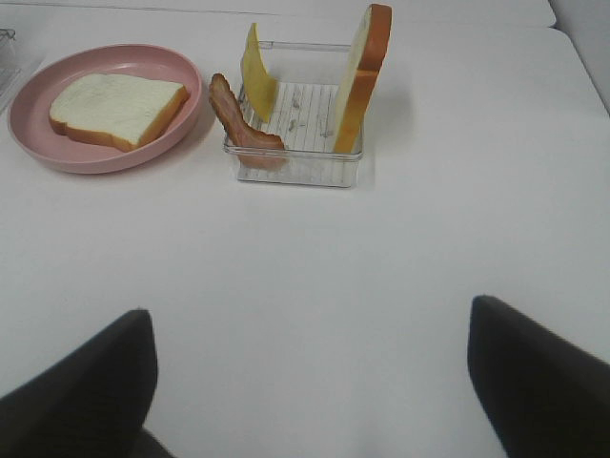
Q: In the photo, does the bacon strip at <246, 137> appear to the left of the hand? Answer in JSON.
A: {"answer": true}
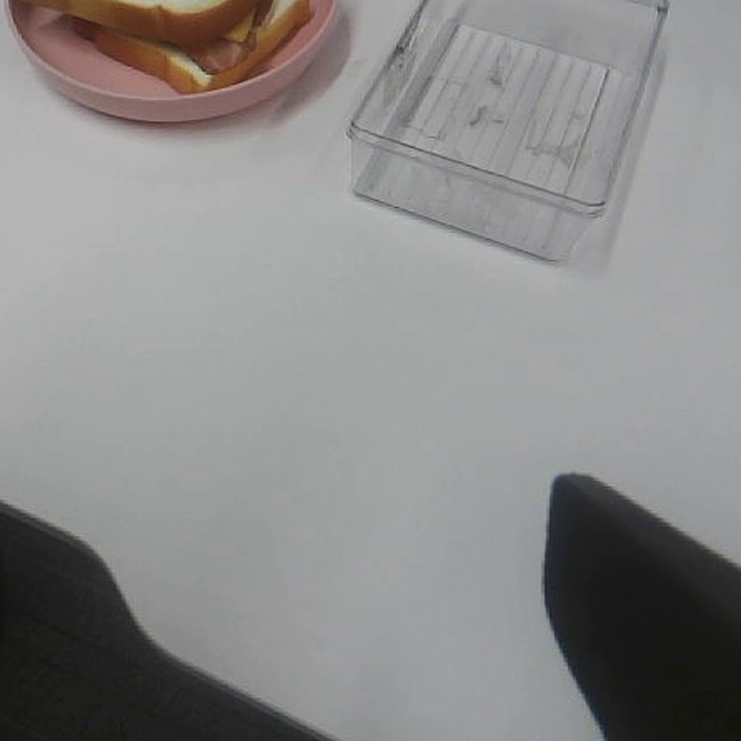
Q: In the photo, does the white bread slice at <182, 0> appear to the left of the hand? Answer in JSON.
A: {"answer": true}
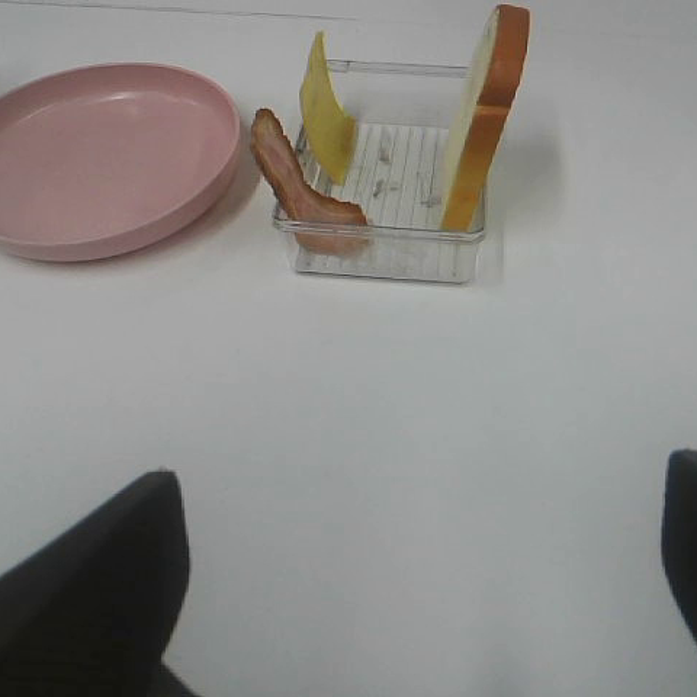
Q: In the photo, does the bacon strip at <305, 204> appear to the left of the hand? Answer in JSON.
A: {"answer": true}
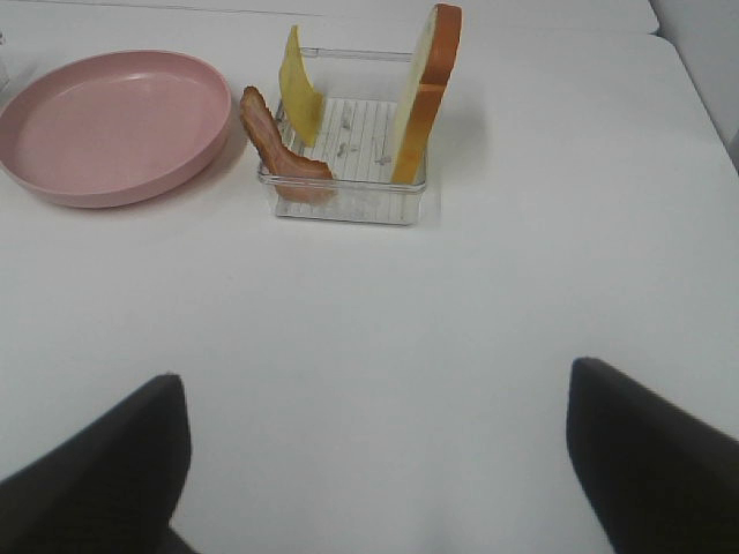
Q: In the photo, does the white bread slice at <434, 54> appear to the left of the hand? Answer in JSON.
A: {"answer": false}
